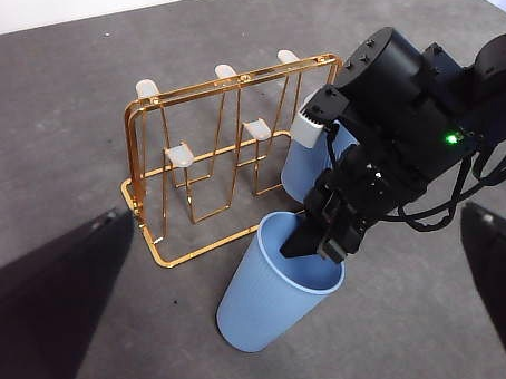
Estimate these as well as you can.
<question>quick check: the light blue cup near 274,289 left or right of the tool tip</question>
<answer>Left.</answer>
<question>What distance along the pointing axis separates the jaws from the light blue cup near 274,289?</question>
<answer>8.3 inches.</answer>
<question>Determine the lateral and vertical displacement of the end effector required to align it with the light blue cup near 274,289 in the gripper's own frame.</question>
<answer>0.6 inches left, 7.3 inches down.</answer>
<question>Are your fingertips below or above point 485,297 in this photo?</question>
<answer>Above.</answer>
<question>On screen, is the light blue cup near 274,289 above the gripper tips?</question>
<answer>No.</answer>
